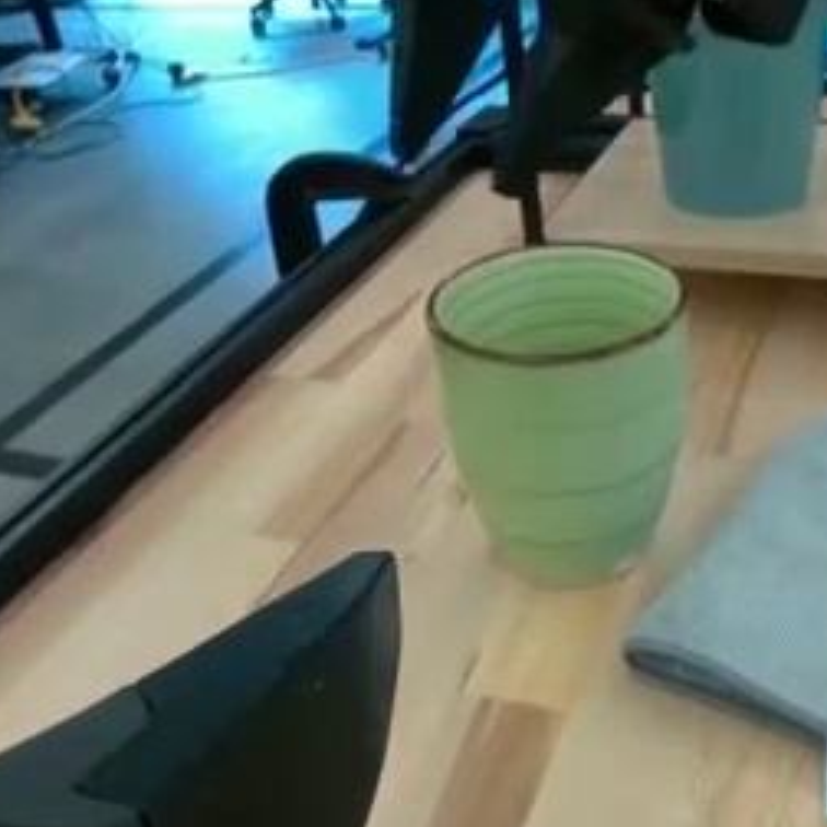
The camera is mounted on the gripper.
> Which side is the light green mug at (x=556, y=316) on compared to the teal-blue mug at (x=740, y=90) in the image, right or left?
(A) right (B) left
B
> Relative to the photo, should the teal-blue mug at (x=740, y=90) be pushed down or up so it arrives at the light green mug at (x=556, y=316)?
(A) down (B) up
A
> Would the light green mug at (x=556, y=316) be narrow enough to fit between fingers spread 6 cm apart?
(A) Yes (B) No
B
